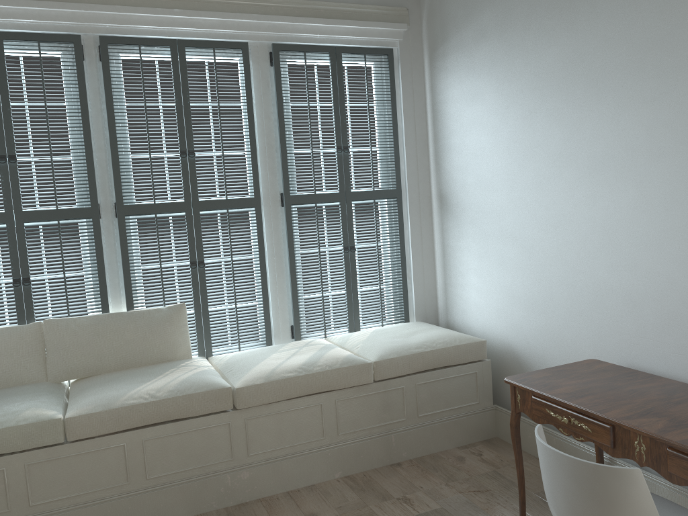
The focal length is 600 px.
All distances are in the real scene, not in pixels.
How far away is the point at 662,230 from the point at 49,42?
3.26 metres

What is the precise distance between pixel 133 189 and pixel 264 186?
802mm

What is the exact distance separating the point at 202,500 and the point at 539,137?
2.58 meters

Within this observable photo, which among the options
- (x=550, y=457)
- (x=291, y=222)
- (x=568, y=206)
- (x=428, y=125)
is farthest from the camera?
(x=428, y=125)

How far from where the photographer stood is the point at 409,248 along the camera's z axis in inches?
169

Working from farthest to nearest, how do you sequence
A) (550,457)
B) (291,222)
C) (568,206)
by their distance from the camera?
(291,222) → (568,206) → (550,457)

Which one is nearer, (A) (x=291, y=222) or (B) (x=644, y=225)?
(B) (x=644, y=225)

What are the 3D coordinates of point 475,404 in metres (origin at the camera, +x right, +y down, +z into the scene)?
(0.80, 0.89, 3.62)

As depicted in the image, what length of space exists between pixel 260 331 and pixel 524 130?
6.62 feet

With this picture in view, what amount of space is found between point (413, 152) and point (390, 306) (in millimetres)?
1105

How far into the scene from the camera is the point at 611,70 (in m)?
2.74

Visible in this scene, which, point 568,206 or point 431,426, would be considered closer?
point 568,206

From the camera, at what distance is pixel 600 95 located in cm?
281

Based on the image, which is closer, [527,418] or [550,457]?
[550,457]

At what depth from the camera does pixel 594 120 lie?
2.86m

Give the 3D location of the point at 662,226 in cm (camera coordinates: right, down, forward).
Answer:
(138, -14, 258)

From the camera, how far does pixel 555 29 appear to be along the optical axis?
3.03 meters

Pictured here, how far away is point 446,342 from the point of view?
140 inches

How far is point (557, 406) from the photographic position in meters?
2.38

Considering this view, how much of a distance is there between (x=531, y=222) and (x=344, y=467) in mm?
1715

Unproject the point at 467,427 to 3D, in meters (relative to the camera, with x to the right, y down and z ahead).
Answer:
(0.74, 1.02, 3.59)

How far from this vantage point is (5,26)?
10.6 ft

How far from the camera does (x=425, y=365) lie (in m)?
3.46
